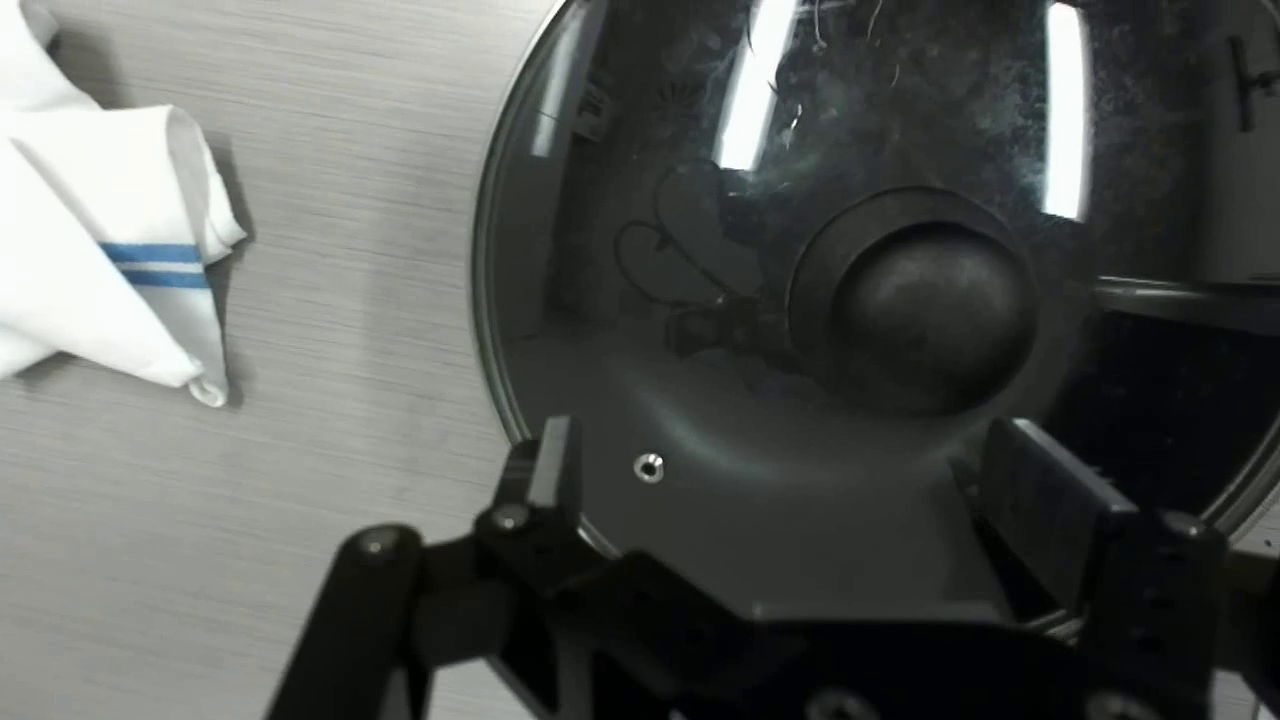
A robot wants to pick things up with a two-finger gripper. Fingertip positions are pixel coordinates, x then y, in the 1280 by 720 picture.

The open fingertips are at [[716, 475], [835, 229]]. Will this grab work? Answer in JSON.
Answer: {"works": false, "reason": "finger_hits_object"}

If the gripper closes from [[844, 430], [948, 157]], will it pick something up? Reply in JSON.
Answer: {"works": true}

